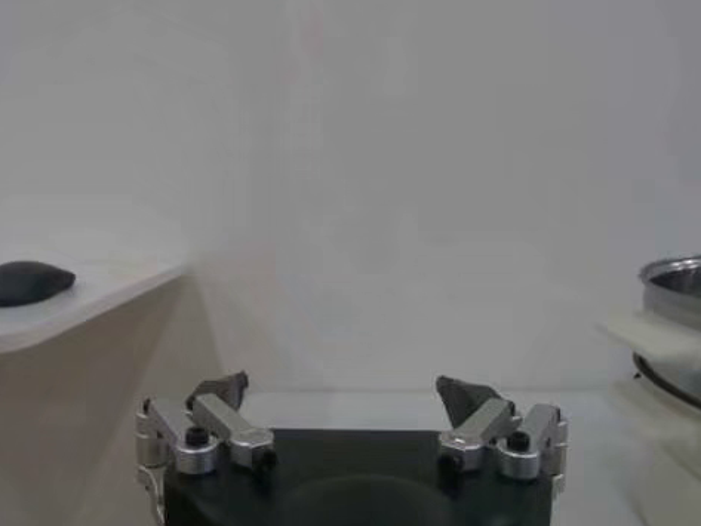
Comparing the spot at pixel (57, 421) with the spot at pixel (664, 119), the nearer to the camera is the spot at pixel (664, 119).
The 3D distance between the spot at pixel (57, 421) and the spot at pixel (294, 251) comes to 49.1 cm.
From the viewpoint of this photo, the spot at pixel (168, 117) is 65.6 cm away.
A straight line from the spot at pixel (168, 117) to the spot at pixel (654, 52) would be 62.7 cm long.
